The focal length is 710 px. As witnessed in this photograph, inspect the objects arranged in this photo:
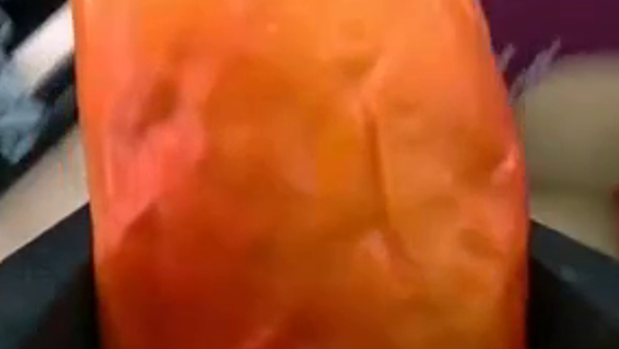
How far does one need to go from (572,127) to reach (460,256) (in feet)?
0.518

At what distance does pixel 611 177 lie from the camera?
0.694 feet

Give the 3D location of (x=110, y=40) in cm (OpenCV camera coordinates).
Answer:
(-2.2, -1.5, 7.6)

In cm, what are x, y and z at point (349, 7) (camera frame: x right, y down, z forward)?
(0.4, -1.8, 7.4)

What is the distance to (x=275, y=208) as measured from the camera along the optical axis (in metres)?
0.074

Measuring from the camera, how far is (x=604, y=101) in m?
0.219

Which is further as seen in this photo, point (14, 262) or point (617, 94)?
point (617, 94)

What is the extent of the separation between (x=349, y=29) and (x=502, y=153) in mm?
22

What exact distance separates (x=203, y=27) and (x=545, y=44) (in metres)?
0.209

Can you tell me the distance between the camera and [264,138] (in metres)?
0.073

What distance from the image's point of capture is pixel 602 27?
0.244 meters

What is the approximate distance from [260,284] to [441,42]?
0.032 meters

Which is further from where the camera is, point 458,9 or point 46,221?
point 46,221

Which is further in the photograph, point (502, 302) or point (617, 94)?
point (617, 94)

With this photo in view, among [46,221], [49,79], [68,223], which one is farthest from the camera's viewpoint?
[49,79]

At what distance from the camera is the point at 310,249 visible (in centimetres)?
7.4

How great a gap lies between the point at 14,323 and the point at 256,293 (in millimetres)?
24

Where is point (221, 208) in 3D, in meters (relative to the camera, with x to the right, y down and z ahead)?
(-0.009, 0.003, 0.074)

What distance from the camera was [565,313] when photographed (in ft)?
0.262

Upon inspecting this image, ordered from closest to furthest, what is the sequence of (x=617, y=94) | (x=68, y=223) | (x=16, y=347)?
(x=16, y=347), (x=68, y=223), (x=617, y=94)

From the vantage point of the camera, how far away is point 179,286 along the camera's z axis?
7.6 centimetres

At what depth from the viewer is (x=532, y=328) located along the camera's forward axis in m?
0.086

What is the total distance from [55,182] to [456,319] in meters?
0.603
